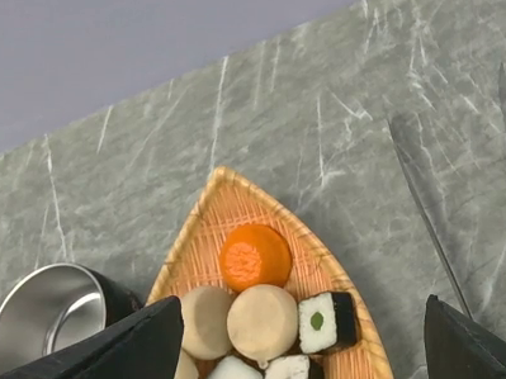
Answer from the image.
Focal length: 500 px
Prompt: Which way to the woven tray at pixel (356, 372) from the tool tip, left or right?
Options: right | left
Response: right

Prompt: How much reach is still needed along the approach axis to get level with the woven tray?
Options: 8.1 cm | 4.7 cm
Response: 8.1 cm

